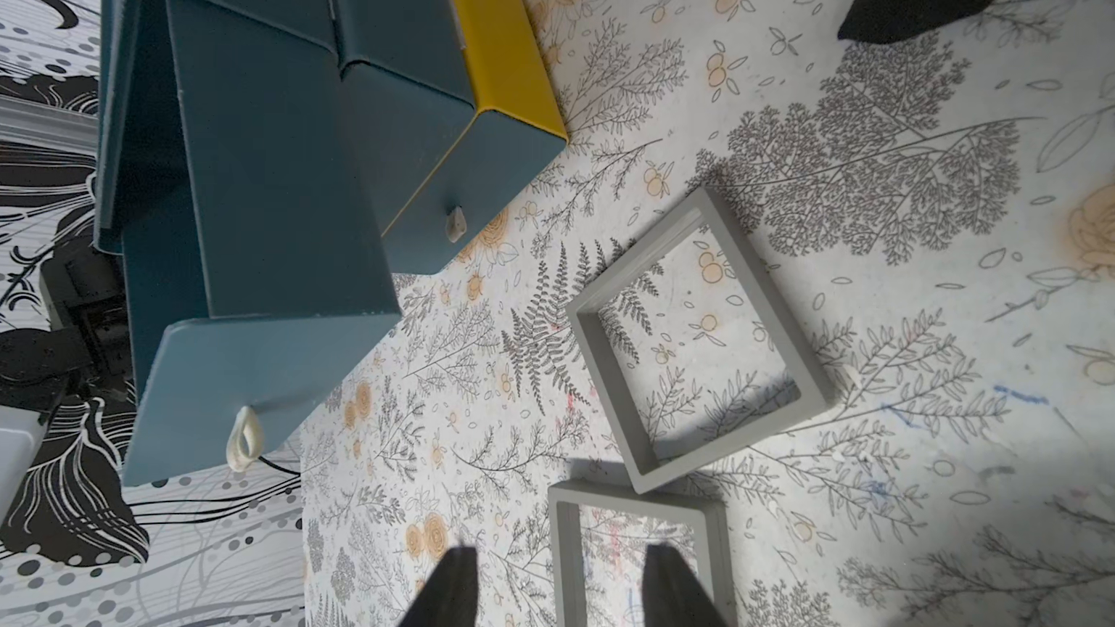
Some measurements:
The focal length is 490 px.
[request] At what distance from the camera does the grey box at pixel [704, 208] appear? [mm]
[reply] approximately 237 mm
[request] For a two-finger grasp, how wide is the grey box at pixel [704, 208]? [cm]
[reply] approximately 11.0 cm
